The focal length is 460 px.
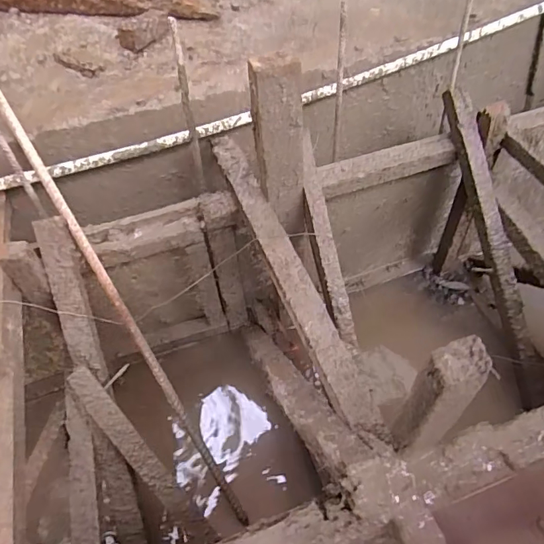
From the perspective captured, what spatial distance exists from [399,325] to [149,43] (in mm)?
921

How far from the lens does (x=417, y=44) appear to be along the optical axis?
38.87 inches

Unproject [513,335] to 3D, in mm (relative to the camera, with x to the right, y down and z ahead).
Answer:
(509, 135, 963)

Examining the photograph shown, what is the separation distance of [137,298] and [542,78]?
1107mm

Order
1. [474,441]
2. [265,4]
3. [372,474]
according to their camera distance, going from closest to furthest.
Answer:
1. [372,474]
2. [474,441]
3. [265,4]

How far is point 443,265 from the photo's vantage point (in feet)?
4.00

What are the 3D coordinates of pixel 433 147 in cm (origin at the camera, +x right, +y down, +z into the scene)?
(33.9, -26.2, 95.9)

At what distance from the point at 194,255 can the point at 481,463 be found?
23.72 inches

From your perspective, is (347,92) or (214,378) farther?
(214,378)

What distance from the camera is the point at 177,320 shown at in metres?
1.13

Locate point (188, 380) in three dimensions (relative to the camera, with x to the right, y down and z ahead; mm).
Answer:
(-208, 270, 1140)

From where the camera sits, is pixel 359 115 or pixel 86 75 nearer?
pixel 86 75

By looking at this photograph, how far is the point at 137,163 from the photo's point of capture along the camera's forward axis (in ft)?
3.04

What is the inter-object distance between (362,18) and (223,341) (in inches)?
33.45

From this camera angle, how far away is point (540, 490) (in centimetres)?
61.4

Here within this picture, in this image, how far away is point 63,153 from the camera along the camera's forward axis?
0.88m

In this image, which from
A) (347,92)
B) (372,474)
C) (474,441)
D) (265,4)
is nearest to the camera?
(372,474)

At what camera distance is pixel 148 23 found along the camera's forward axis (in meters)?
0.99

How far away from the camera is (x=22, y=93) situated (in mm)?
922

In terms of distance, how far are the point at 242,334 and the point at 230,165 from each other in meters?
0.44

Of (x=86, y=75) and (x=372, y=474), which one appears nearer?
(x=372, y=474)

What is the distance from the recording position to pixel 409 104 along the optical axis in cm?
106.4

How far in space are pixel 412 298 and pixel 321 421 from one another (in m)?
0.70
